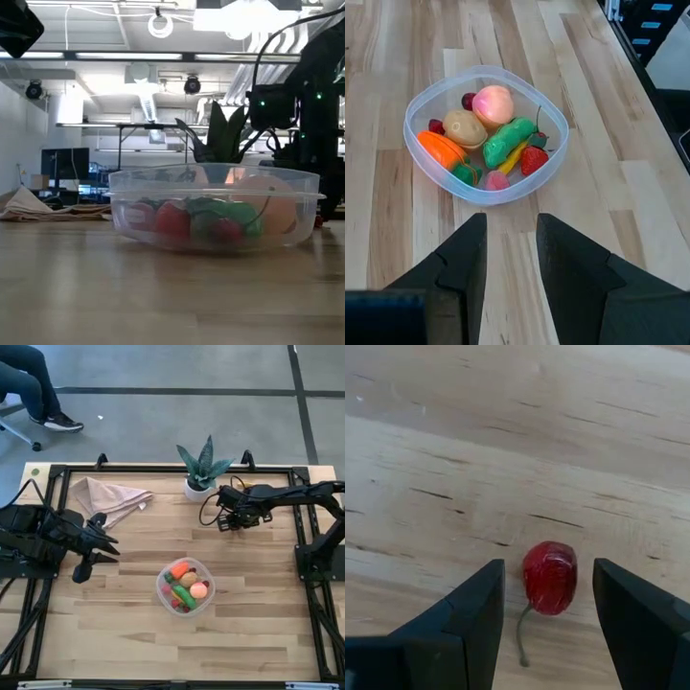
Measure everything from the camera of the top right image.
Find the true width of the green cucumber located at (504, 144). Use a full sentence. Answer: The width across the green cucumber located at (504, 144) works out to 1.1 inches.
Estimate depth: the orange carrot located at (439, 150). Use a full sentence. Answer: The scene depth at the orange carrot located at (439, 150) is 13.3 inches.
